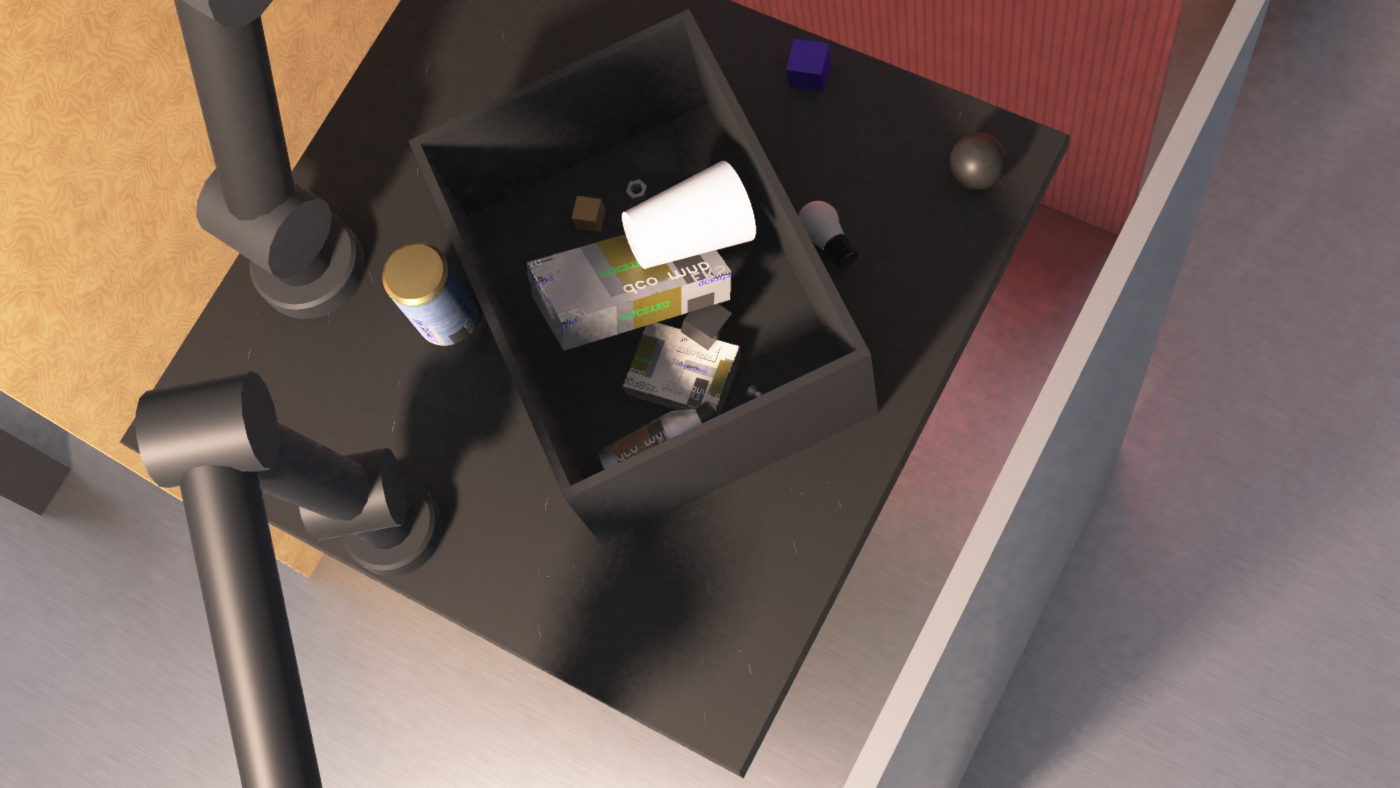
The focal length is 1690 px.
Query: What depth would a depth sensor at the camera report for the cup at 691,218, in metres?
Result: 1.58 meters
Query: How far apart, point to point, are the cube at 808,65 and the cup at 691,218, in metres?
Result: 0.27 meters
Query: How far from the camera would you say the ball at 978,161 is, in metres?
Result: 1.67 meters
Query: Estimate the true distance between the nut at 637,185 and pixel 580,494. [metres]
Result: 0.41 meters
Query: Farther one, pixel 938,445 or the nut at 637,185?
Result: pixel 938,445
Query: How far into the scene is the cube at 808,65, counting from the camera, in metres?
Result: 1.75 meters
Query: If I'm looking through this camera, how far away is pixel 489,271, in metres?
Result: 1.74 meters
